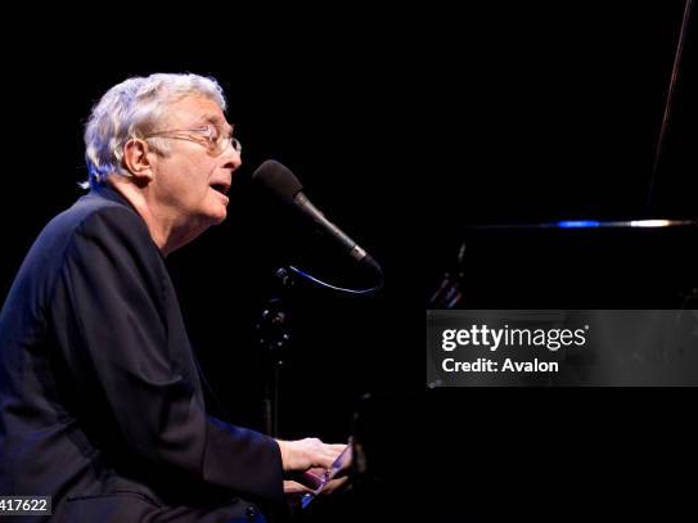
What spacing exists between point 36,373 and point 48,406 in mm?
95

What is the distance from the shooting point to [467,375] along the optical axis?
6.36 metres

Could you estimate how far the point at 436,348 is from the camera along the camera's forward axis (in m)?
6.63

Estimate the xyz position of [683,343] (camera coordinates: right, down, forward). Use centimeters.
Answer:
(143, 35, 636)

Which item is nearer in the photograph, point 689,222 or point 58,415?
point 58,415

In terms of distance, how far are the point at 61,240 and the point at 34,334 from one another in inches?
9.1

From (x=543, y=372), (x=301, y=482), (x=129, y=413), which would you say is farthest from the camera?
(x=543, y=372)

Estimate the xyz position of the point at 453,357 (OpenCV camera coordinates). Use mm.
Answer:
(479, 444, 6822)

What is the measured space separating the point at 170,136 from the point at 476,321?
2497mm

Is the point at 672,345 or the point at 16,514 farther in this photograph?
the point at 672,345

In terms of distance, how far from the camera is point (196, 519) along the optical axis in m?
3.42

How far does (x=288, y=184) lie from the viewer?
4665mm

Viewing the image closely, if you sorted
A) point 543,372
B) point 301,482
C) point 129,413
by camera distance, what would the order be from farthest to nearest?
point 543,372
point 301,482
point 129,413

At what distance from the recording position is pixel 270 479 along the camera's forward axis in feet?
12.0

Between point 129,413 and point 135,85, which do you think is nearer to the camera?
point 129,413

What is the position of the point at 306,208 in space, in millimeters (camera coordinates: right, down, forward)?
(-133, -165, 4633)

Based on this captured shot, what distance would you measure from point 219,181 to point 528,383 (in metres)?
1.88

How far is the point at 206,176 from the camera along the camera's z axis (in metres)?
4.53

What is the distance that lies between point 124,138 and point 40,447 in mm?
1311

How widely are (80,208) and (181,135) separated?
2.76 ft

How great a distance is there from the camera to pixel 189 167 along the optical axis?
4444mm

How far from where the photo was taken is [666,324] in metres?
6.46

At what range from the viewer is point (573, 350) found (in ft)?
20.7
